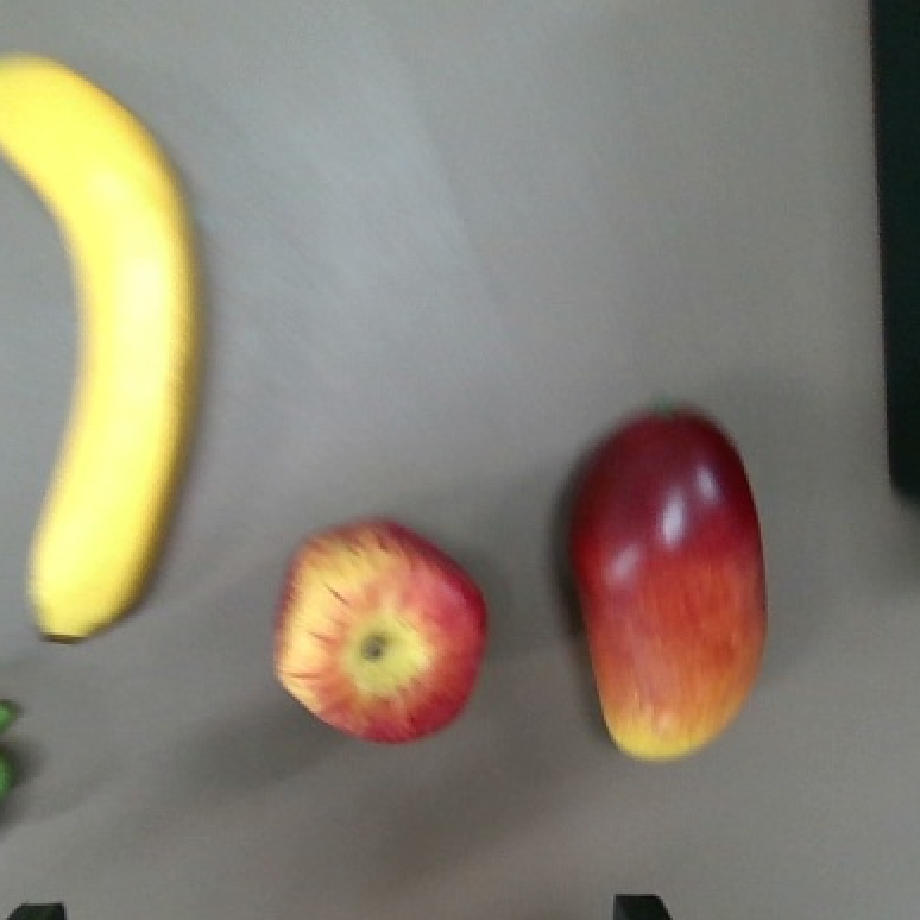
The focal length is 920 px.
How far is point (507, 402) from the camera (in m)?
0.327
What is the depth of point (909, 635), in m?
0.359
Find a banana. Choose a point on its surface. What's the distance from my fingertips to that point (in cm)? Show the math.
Where the fingertips would meet: pixel (346, 919), depth ≈ 16.4 cm
Banana: pixel (103, 179), depth ≈ 27.0 cm
Forward = object depth − fingertip depth = 27.0 − 16.4 = 10.6 cm
Right of the fingertips ≈ -7.8 cm
Down from the fingertips ≈ -17.8 cm
Straight-line distance = √(forward² + right² + down²) = √(10.6² + (-7.8)² + (-17.8)²) = 22.1 cm
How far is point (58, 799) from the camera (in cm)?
34.4
